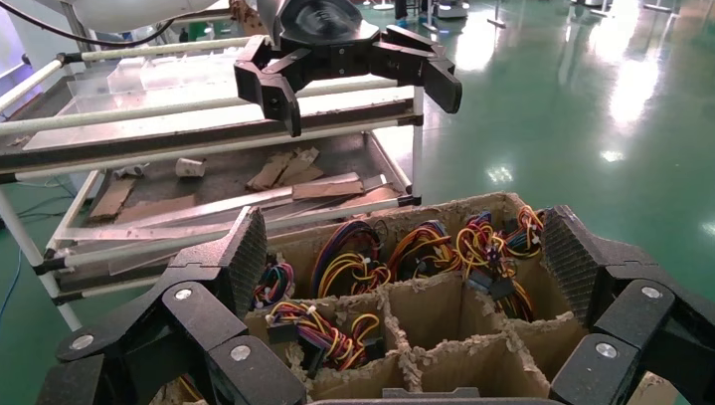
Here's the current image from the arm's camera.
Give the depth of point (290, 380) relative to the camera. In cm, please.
Roughly 7.6 centimeters.
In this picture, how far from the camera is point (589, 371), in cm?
That's 7.4 centimeters.
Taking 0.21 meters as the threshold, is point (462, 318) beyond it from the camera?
yes
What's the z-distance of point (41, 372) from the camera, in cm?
Close to 140.7 centimeters.
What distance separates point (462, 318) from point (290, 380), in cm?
Close to 41.6 centimeters.
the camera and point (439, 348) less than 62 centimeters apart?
yes
